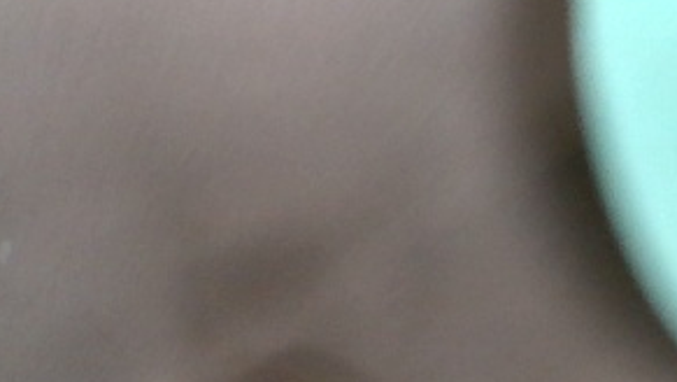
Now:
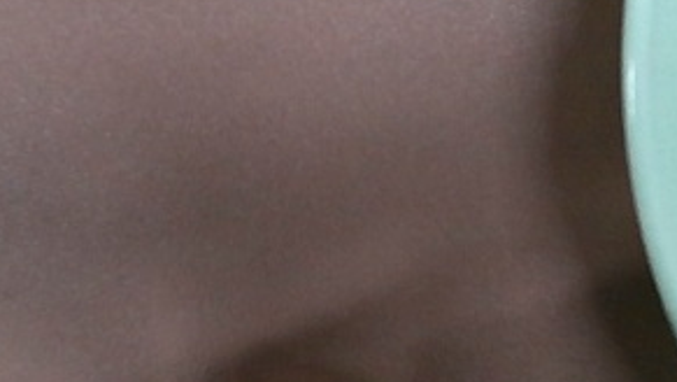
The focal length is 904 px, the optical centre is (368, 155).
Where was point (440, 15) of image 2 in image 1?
[401, 9]
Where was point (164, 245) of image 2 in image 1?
[169, 244]
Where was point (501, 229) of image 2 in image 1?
[472, 193]
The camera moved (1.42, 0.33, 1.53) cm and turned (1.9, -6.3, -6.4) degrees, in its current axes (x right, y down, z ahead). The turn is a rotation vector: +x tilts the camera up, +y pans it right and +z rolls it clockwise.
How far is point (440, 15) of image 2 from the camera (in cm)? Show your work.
In image 1: (401, 9)
Lens distortion: small
With the camera's turn undone = (401, 9) rotated by (-1.9, 6.3, 6.4) degrees = (515, 48)
Shift in x = 515 - 440 = 75 px
Pixels from centre = 515 - 368 = 147 px
Depth = (focal length × move right - pixels from centre × move ahead) / shift = (904 × 1.42 - 147 × 1.53) / 75 = (1283.68 - 224.91) / 75 = 1058.77 / 75 = 14.1 cm
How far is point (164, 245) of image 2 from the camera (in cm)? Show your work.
In image 1: (169, 244)
Lens distortion: small
With the camera's turn undone = (169, 244) rotated by (-1.9, 6.3, 6.4) degrees = (260, 255)
Shift in x = 260 - 164 = 96 px
Pixels from centre = 260 - 368 = -108 px
Depth = (focal length × move right - pixels from centre × move ahead) / shift = (904 × 1.42 - (-108) × 1.53) / 96 = (1283.68 - (-165.24)) / 96 = 1448.92 / 96 = 15.1 cm
